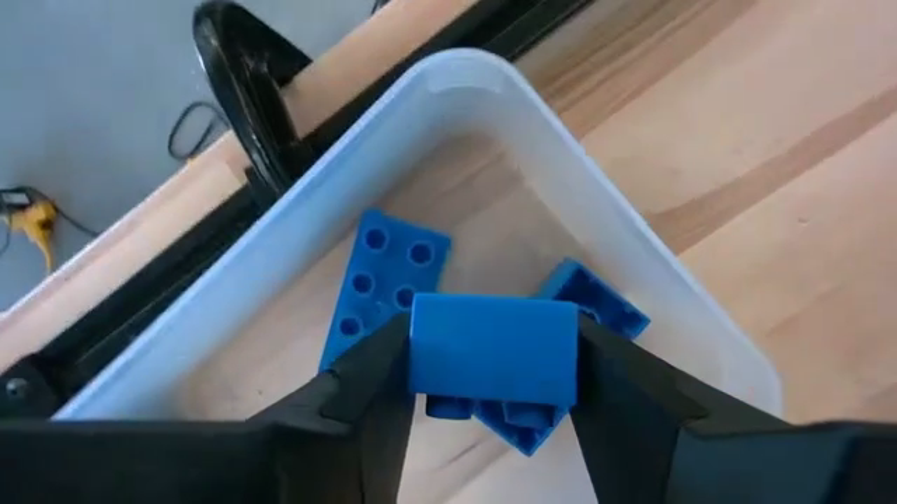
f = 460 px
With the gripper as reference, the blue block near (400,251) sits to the left.
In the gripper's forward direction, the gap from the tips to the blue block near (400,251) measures 5.1 cm.
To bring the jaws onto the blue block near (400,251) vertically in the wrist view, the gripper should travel 0.4 cm up.
